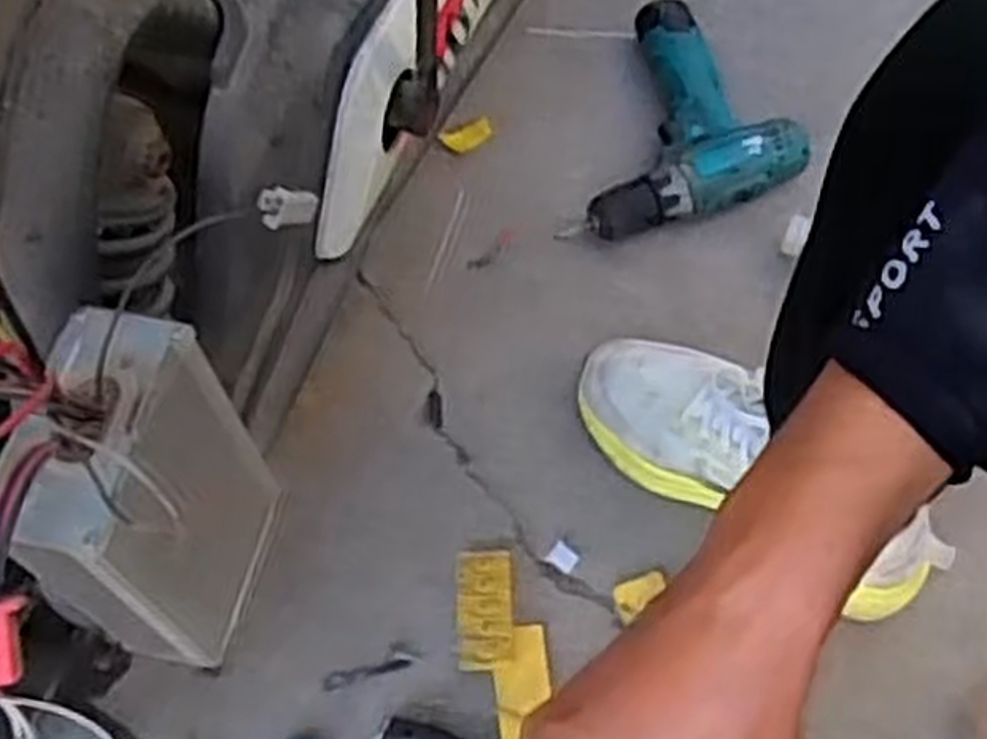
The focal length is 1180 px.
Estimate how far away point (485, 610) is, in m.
0.800
